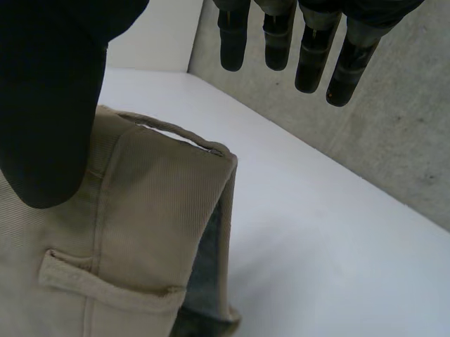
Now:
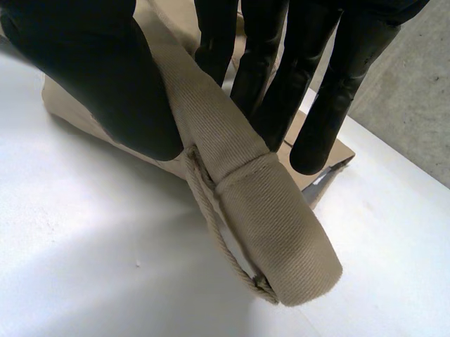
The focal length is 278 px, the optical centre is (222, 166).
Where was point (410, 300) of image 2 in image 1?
out of view
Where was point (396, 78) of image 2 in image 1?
[363, 120]
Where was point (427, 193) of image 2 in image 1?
[403, 232]
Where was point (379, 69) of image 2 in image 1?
[346, 112]
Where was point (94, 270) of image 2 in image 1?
out of view
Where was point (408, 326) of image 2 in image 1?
out of view
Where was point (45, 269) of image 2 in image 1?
out of view
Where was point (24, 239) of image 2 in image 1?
out of view
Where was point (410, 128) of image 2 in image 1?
[383, 164]
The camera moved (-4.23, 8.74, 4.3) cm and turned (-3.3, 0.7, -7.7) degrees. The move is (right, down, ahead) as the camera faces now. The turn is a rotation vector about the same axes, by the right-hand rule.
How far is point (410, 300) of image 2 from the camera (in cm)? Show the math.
Same point in image 1: out of view, so can't triangulate
Estimated depth: about 22.5 cm
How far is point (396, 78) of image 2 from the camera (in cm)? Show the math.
Same point in image 1: (363, 120)
Lens distortion: small
With the camera's turn undone = (363, 120) rotated by (3.3, -0.7, 7.7) degrees = (366, 123)
Shift in y = 123 - 78 = 45 px
Pixels from centre = 123 - 166 = -43 px
Depth = (focal length * move down - pixels from centre * move ahead) / shift = (278 * 8.74 - (-43) * 4.3) / 45 = (2429.72 - (-184.9)) / 45 = 2614.62 / 45 = 58.1 cm
